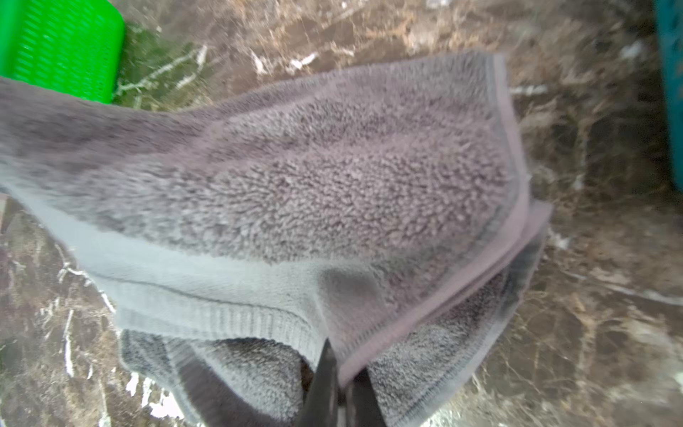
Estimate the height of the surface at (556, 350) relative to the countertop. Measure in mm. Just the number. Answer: 0
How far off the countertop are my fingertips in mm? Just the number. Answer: 83
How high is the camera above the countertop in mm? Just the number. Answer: 175
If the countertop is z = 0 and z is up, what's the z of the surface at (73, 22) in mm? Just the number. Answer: 54
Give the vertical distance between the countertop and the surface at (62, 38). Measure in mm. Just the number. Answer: 60
